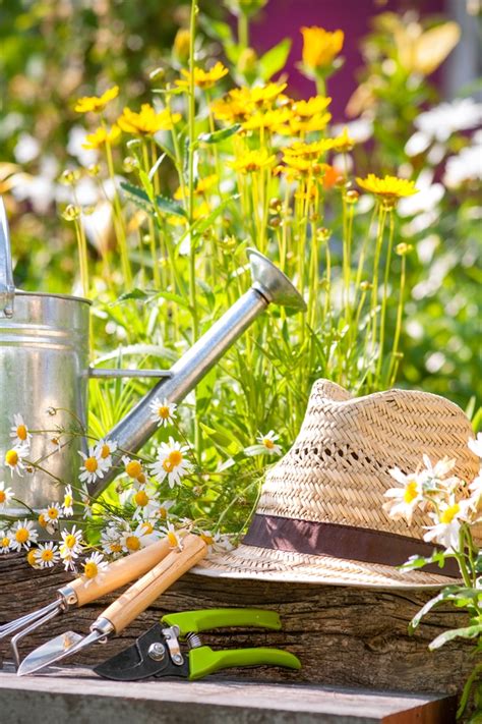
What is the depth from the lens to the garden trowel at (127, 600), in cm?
247.8
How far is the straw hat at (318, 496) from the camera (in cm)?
251.9
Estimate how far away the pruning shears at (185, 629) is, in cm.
245.4
